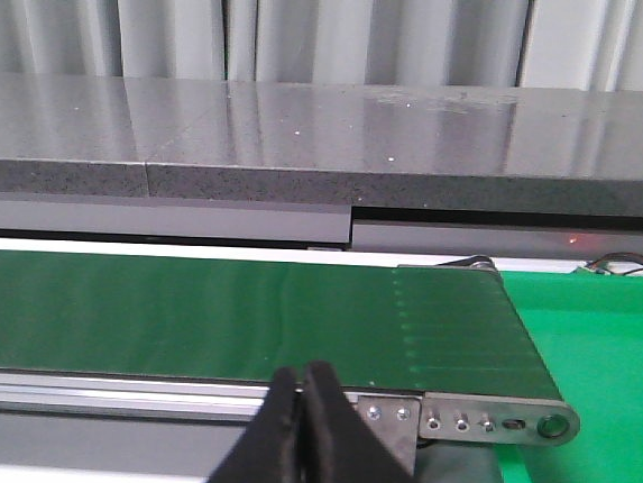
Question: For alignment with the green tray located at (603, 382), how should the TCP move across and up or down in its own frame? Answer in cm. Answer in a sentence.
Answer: It's 21.8 centimeters right and 15.8 centimeters down in the gripper's frame.

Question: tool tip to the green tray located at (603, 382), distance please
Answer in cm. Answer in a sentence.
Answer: It's 36.9 centimeters.

